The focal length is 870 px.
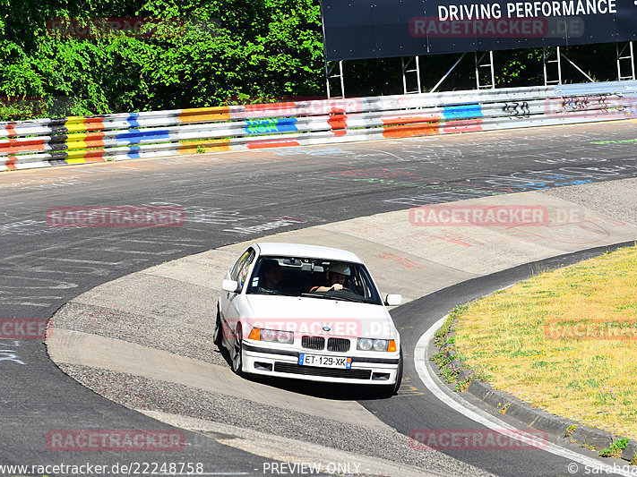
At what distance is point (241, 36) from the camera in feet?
129

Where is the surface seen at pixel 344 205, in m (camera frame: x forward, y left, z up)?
(21.38, -0.64, 0.82)

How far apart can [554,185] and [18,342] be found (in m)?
17.5

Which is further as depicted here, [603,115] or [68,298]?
[603,115]

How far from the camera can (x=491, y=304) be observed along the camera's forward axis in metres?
14.3

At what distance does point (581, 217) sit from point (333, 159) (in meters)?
8.34

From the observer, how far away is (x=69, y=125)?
84.8 ft

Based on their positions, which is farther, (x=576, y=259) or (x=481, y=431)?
(x=576, y=259)

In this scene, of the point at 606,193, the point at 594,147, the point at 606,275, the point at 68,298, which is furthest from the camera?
the point at 594,147

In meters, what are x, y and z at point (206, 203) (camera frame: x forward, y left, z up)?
(21.14, 2.73, 0.85)

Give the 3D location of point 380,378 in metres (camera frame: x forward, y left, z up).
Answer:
(9.66, -0.69, -1.56)

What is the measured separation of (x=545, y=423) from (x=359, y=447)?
218 centimetres

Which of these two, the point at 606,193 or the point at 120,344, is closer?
the point at 120,344

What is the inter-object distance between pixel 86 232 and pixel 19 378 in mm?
9714

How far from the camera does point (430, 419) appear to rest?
9.09 meters

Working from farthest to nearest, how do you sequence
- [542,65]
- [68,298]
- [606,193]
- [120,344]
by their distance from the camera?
[542,65]
[606,193]
[68,298]
[120,344]

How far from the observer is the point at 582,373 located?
10102 mm

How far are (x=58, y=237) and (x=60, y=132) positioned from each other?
9.39 meters

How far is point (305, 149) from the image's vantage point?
29326 mm

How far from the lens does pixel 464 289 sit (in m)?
16.5

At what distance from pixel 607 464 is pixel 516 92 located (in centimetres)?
2717

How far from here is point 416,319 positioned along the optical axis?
14177mm

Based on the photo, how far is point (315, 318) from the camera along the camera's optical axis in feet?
31.9
